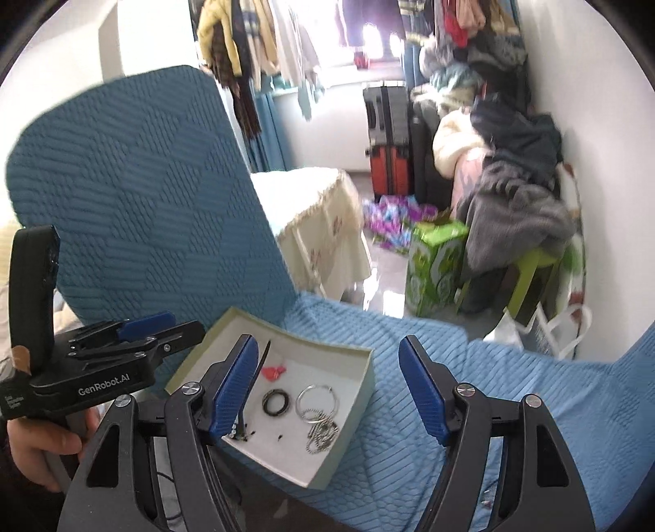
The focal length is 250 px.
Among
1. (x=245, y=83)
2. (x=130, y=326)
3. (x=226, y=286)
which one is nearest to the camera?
(x=130, y=326)

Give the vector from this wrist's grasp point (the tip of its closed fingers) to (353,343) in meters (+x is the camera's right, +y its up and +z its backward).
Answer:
(0.048, -0.086, -0.296)

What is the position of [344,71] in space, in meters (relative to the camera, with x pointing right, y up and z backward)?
(0.152, 1.578, -1.495)

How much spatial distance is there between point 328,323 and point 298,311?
0.240 ft

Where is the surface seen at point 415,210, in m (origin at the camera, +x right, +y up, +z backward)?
(0.523, 0.364, -1.363)

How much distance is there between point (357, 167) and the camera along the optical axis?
7.137 ft

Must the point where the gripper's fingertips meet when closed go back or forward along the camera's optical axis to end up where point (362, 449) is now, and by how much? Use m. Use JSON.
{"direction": "forward", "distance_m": 0.149}

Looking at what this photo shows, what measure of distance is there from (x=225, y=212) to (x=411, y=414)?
40.9cm

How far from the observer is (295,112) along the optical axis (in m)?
1.980

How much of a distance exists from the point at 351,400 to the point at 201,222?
342 mm

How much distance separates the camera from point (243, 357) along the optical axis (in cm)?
9.7

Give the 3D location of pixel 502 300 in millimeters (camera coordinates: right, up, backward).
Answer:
(742, -115, -858)

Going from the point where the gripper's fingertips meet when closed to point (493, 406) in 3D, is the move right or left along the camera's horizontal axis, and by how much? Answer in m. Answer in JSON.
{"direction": "right", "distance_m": 0.056}

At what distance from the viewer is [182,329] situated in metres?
0.155

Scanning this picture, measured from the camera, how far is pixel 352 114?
5.971 ft

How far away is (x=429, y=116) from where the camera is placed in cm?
107.8

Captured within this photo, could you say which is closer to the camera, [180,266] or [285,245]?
[180,266]

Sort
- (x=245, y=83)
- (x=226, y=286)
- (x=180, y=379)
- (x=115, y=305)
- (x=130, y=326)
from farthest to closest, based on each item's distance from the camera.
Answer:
(x=245, y=83) → (x=226, y=286) → (x=180, y=379) → (x=115, y=305) → (x=130, y=326)

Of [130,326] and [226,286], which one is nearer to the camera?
[130,326]

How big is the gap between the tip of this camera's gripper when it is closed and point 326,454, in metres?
0.151

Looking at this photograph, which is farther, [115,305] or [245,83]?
[245,83]

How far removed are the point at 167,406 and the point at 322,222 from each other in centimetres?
63.7

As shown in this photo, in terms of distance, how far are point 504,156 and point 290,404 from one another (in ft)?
2.948

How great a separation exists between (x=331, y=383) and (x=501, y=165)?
783mm

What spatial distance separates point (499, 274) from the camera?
2.521 feet

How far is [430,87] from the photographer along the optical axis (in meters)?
1.143

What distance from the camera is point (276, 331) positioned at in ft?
1.135
